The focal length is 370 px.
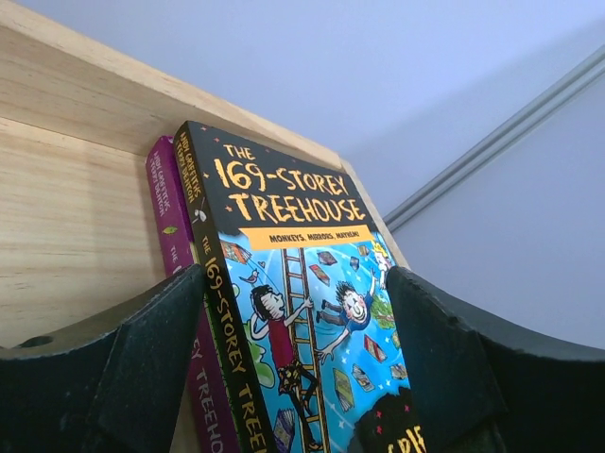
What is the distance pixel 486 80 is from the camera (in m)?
0.53

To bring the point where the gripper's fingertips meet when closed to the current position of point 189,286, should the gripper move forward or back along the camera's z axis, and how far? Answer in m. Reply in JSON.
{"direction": "back", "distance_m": 0.020}

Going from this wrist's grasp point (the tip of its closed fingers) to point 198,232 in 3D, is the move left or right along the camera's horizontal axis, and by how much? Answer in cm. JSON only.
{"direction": "left", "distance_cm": 4.3}

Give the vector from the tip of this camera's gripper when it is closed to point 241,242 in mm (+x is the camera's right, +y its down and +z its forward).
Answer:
(-25, -14, 8)

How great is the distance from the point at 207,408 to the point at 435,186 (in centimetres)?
64.9

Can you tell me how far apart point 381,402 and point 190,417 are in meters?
0.08

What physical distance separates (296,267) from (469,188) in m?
0.60

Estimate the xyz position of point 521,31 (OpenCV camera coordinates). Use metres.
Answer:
(0.283, -0.259, 0.475)

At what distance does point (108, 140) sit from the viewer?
189mm

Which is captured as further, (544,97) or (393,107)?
(544,97)

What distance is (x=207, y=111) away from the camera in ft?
0.62

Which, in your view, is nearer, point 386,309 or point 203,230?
point 203,230

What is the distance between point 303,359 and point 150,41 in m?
0.32

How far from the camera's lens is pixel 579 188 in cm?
56.0

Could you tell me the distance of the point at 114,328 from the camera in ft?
0.27

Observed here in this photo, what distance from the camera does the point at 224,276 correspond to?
14.4 cm

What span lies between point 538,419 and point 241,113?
194 mm

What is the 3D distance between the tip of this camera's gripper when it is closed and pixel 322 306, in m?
0.03

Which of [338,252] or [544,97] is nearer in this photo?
[338,252]

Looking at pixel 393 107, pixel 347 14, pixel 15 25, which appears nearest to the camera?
pixel 15 25

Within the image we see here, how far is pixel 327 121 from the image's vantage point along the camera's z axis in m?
0.49

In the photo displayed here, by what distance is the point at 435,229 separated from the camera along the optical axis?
27.74 inches

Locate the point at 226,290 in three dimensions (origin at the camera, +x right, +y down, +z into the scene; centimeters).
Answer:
(-3.0, 2.3, 14.2)

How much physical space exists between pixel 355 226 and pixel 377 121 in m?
0.34

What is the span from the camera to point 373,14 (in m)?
0.39

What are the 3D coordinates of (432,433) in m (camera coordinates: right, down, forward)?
(0.037, 0.058, 0.104)

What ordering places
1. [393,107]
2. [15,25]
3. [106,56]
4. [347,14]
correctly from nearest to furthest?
[15,25] < [106,56] < [347,14] < [393,107]
